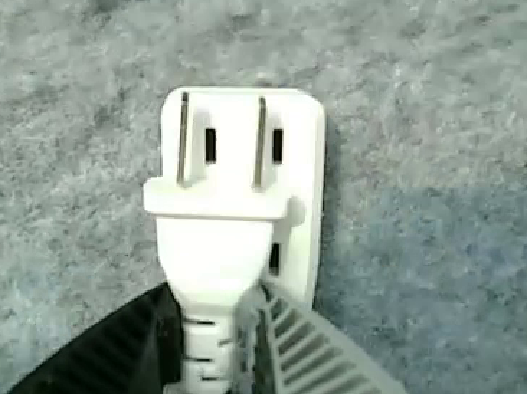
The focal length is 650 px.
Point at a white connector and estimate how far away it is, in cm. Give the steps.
Pixel: (228, 206)
Endpoints: (225, 392), (236, 89)
Apparent size = √((236 - 225)² + (392 - 89)²) = 303 px
Real size ≈ 5.8 cm
Distance from the camera = focal length × real size / apparent size = 650 × 5.8 / 303 = 12.4 cm
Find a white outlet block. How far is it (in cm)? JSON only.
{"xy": [222, 112], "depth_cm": 12.1}
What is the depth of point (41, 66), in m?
0.12
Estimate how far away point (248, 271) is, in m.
0.12
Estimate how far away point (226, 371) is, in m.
0.12
